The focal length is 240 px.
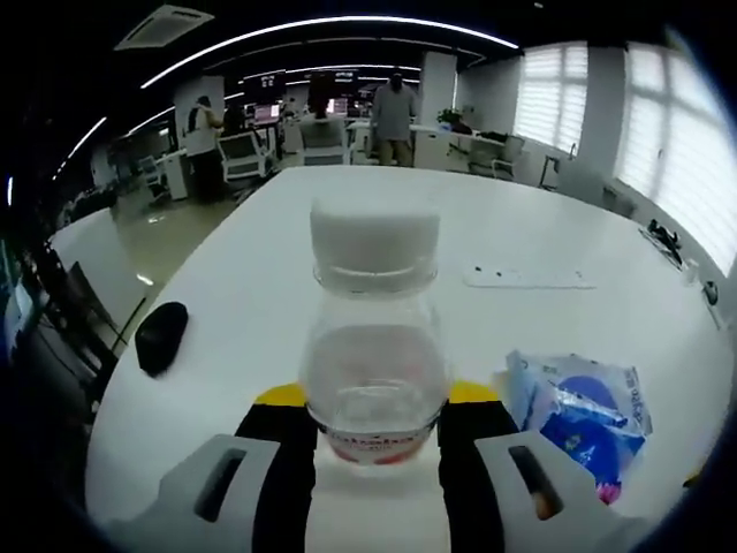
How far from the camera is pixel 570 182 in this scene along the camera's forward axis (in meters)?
1.17

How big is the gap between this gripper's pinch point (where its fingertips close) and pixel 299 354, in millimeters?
123

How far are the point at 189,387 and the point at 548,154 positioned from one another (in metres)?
3.87

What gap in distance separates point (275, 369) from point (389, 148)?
2.68 meters

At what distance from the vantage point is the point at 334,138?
1.93 m

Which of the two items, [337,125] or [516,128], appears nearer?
[337,125]

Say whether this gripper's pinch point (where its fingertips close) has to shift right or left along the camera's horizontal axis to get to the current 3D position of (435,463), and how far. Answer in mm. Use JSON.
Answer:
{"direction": "right", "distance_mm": 48}

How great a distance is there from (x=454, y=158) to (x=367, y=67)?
382.6 centimetres

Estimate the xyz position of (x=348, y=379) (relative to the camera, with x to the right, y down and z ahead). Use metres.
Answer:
(-0.009, 0.035, 0.075)

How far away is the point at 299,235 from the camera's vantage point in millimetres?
397

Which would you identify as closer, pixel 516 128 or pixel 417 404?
pixel 417 404

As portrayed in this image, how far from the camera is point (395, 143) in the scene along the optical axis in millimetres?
2388

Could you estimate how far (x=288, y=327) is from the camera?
0.805 feet

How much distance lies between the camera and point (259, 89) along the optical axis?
2.18m

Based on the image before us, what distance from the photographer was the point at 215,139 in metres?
1.96

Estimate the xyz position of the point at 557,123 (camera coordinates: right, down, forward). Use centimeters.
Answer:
(259.8, -216.1, 223.7)

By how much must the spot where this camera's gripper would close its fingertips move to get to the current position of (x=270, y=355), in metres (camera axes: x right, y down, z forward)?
(-0.103, 0.030, 0.092)

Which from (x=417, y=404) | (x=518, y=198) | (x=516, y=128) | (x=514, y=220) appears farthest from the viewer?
(x=516, y=128)

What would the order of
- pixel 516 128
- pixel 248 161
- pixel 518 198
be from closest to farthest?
pixel 518 198 < pixel 248 161 < pixel 516 128

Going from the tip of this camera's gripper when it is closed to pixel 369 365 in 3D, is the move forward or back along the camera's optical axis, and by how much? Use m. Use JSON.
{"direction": "back", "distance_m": 0.049}

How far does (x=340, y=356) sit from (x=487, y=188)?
76.6 cm

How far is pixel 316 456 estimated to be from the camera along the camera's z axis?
14.4cm

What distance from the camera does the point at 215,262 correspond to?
333 millimetres

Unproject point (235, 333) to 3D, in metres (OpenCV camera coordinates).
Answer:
(-0.157, 0.065, 0.232)

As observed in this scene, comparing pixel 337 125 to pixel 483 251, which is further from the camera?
pixel 337 125

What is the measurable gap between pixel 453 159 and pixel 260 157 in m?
2.29

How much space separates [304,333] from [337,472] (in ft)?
0.47
